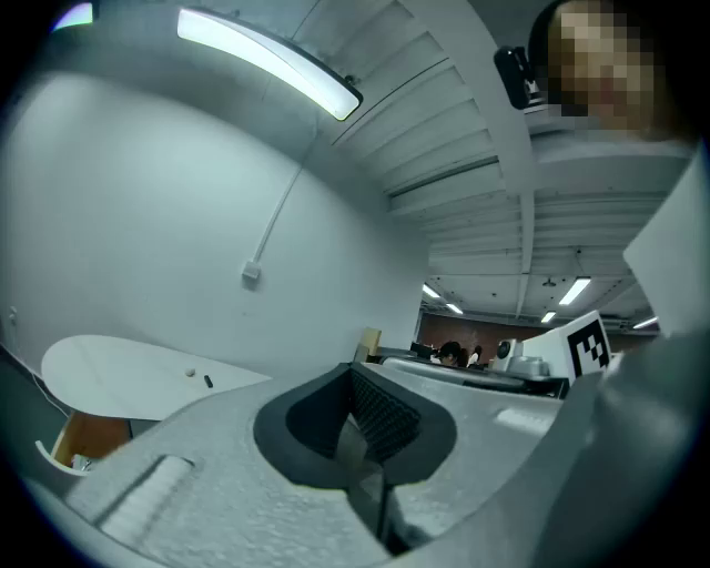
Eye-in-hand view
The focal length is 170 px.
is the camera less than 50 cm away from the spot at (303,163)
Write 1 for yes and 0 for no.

0

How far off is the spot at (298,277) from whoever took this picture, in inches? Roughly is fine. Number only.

44

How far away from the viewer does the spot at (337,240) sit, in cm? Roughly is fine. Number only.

131

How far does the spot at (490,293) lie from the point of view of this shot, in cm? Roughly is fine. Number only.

331

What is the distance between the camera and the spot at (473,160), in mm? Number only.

1005

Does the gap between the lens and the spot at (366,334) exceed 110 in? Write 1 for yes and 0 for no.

0

